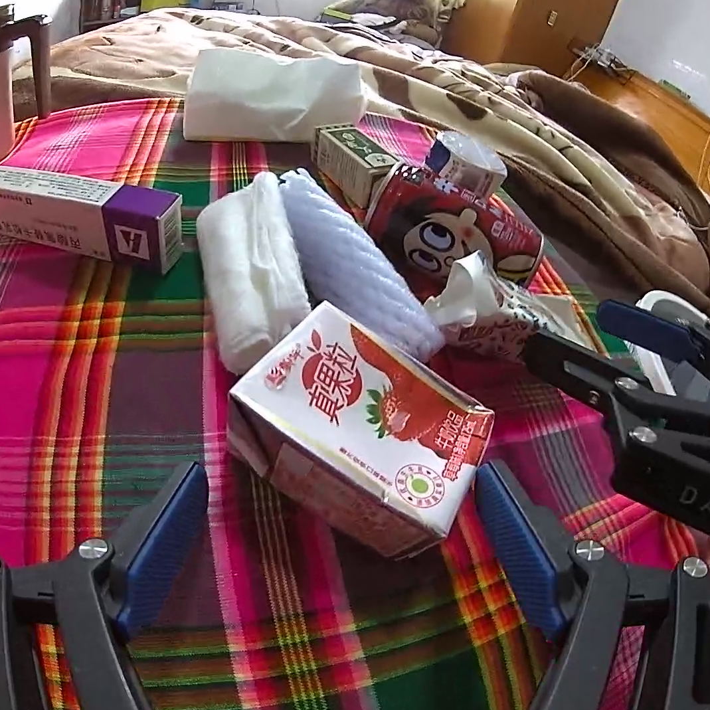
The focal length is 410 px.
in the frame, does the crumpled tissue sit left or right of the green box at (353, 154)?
right
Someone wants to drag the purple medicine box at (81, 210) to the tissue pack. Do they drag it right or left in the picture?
right
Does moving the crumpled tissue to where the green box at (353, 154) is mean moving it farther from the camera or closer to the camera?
farther
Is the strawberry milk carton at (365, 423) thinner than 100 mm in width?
Yes.
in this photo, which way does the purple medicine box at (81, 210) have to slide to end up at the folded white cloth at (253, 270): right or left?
right
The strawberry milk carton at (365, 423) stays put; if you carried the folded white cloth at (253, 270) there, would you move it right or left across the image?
right
